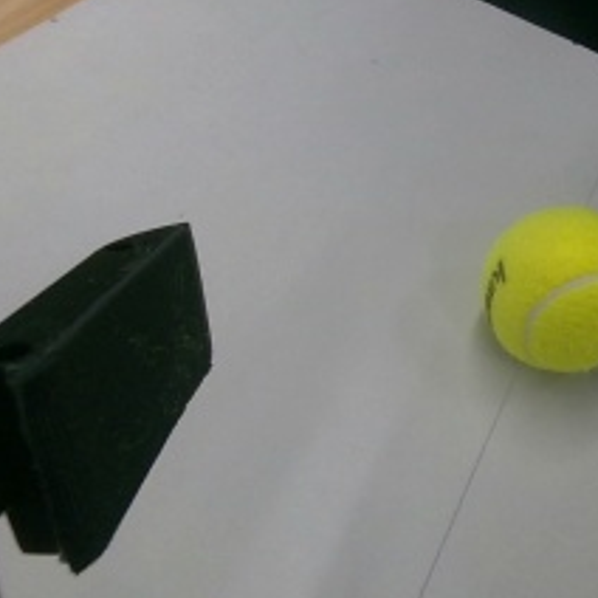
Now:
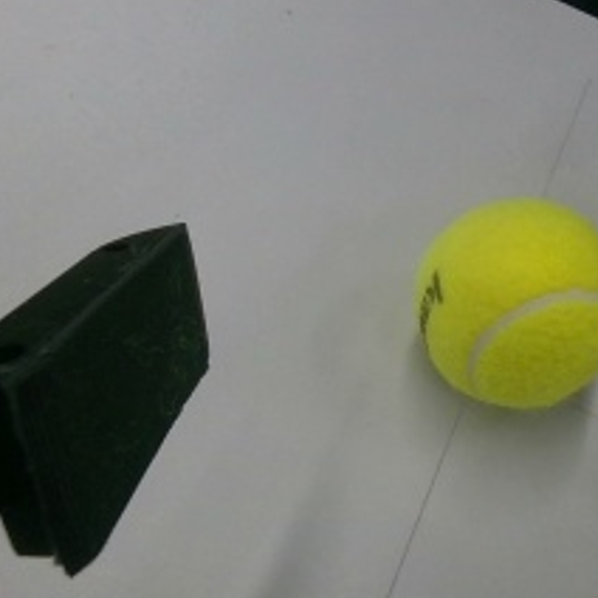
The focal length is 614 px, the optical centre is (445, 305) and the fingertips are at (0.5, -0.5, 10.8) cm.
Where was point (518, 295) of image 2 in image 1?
[564, 274]
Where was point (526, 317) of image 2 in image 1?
[570, 292]
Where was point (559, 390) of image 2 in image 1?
[596, 354]
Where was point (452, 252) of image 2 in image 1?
[513, 243]
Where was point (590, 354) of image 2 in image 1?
out of view
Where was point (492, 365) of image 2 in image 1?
[542, 329]
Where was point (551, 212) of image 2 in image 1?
[591, 215]
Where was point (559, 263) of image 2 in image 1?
[597, 252]
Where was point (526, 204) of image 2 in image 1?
[571, 209]
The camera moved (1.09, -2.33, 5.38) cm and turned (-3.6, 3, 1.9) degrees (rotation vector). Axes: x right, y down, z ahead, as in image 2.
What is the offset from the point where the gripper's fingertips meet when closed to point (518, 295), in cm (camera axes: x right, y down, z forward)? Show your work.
Same point in image 1: (564, 274)
Lens distortion: small
Corrected for the turn = (564, 274) rotated by (3.6, -3, -1.9) degrees = (530, 232)
Shift in y = 232 − 295 = -63 px
Pixels from centre = 232 − 305 = -73 px
Depth = (focal length × move down − pixels from centre × move ahead) / shift = (614 × (-2.33) − (-73) × 5.38) / (-63) = (-1430.62 − (-392.74)) / (-63) = -1037.88 / (-63) = 16.5 cm
Right of the camera = (x − centre x) × depth / focal length = (518 − 445) × 16.5 / 614 = 2.0 cm
Down from the camera = (y − centre y) × depth / focal length = (295 − 305) × 16.5 / 614 = -0.3 cm
From the fingertips = (right, down, depth) − fingertips = (2.0, -0.3, 16.5) − (0.5, -0.5, 10.8) = (1.5, 0.2, 5.7) cm
Between the fingers? no
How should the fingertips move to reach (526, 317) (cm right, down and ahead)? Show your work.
Same point in image 1: (570, 292)
Lens distortion: small
Corrected for the turn = (570, 292) rotated by (3.6, -3, -1.9) degrees = (536, 250)
Shift in y = 250 − 317 = -67 px
Pixels from centre = 250 − 305 = -55 px
Depth = (focal length × move down − pixels from centre × move ahead) / shift = (614 × (-2.33) − (-55) × 5.38) / (-67) = (-1430.62 − (-295.9)) / (-67) = -1134.72 / (-67) = 16.9 cm
Right of the camera = (x − centre x) × depth / focal length = (526 − 445) × 16.9 / 614 = 2.2 cm
Down from the camera = (y − centre y) × depth / focal length = (317 − 305) × 16.9 / 614 = 0.3 cm
From the fingertips = (right, down, depth) − fingertips = (2.2, 0.3, 16.9) − (0.5, -0.5, 10.8) = (1.7, 0.8, 6.1) cm
Between the fingers? no
